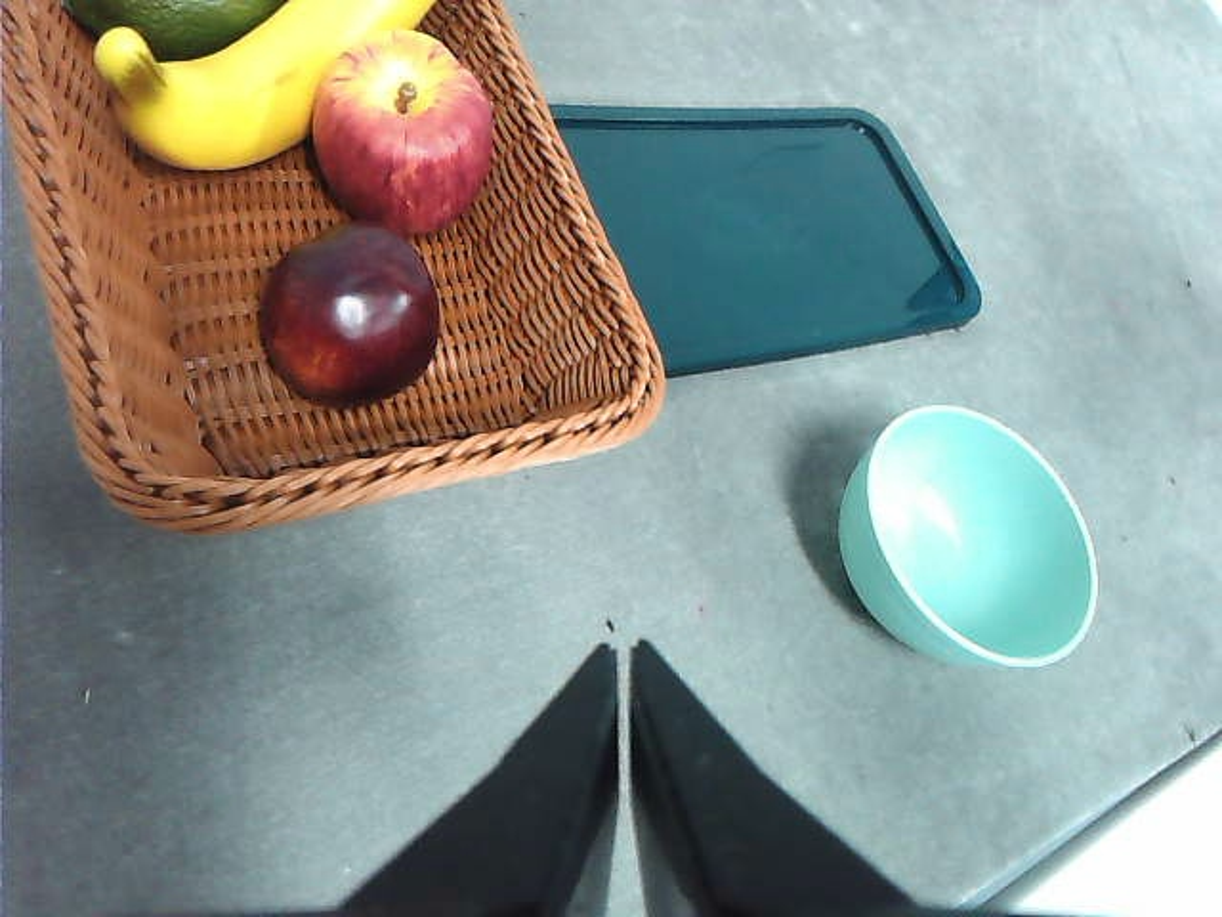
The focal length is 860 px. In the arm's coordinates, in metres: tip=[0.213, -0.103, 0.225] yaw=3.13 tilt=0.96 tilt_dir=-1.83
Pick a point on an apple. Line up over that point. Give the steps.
Apple: at (401, 128)
Where the gripper would land: (422, 860)
Offset right in the image ≈ -0.050 m
Offset up in the image ≈ 0.235 m
Image right, in the arm's axes = (cos(yaw), sin(yaw)) = (cos(3.13), sin(3.13)) = (-1.000, 0.012)
Image up, in the arm's axes = (-sin(yaw), cos(yaw)) = (-0.012, -1.000)
Move = offset right × image right + offset up × image up = -0.050 × (-1.000, 0.012) + 0.235 × (-0.012, -1.000) = (0.047, -0.236) m
New position = tip + move = (0.213, -0.103) + (0.047, -0.236) = (0.260, -0.339) m
Length of the move = √(0.047² + (-0.236)²) = 0.241 m
Lined up before the move (within 0.02 m)? 0.241 ≥ 0.02, so no
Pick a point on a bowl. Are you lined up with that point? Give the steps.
Bowl: at (965, 539)
Where the gripper would land: (422, 860)
Offset right in the image ≈ 0.254 m
Offset up in the image ≈ 0.159 m
Image right, in the arm's axes = (cos(yaw), sin(yaw)) = (cos(3.13), sin(3.13)) = (-1.000, 0.012)
Image up, in the arm's axes = (-sin(yaw), cos(yaw)) = (-0.012, -1.000)
Move = offset right × image right + offset up × image up = 0.254 × (-1.000, 0.012) + 0.159 × (-0.012, -1.000) = (-0.256, -0.156) m
New position = tip + move = (0.213, -0.103) + (-0.256, -0.156) = (-0.043, -0.259) m
Length of the move = √((-0.256)² + (-0.156)²) = 0.300 m
Lined up (within 0.02 m)? 0.300 ≥ 0.02, so no
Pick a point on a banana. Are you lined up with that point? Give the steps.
Banana: at (226, 109)
Where the gripper would land: (422, 860)
Offset right in the image ≈ -0.111 m
Offset up in the image ≈ 0.237 m
Image right, in the arm's axes = (cos(yaw), sin(yaw)) = (cos(3.13), sin(3.13)) = (-1.000, 0.012)
Image up, in the arm's axes = (-sin(yaw), cos(yaw)) = (-0.012, -1.000)
Move = offset right × image right + offset up × image up = -0.111 × (-1.000, 0.012) + 0.237 × (-0.012, -1.000) = (0.108, -0.238) m
New position = tip + move = (0.213, -0.103) + (0.108, -0.238) = (0.321, -0.341) m
Length of the move = √(0.108² + (-0.238)²) = 0.261 m
Lined up (within 0.02 m)? 0.261 ≥ 0.02, so no
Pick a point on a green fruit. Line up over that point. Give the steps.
Green fruit: at (197, 33)
Where the gripper would land: (422, 860)
Offset right in the image ≈ -0.132 m
Offset up in the image ≈ 0.284 m
Image right, in the arm's axes = (cos(yaw), sin(yaw)) = (cos(3.13), sin(3.13)) = (-1.000, 0.012)
Image up, in the arm's axes = (-sin(yaw), cos(yaw)) = (-0.012, -1.000)
Move = offset right × image right + offset up × image up = -0.132 × (-1.000, 0.012) + 0.284 × (-0.012, -1.000) = (0.129, -0.286) m
New position = tip + move = (0.213, -0.103) + (0.129, -0.286) = (0.342, -0.389) m
Length of the move = √(0.129² + (-0.286)²) = 0.314 m
Lined up before the move (within 0.02 m)? 0.314 ≥ 0.02, so no
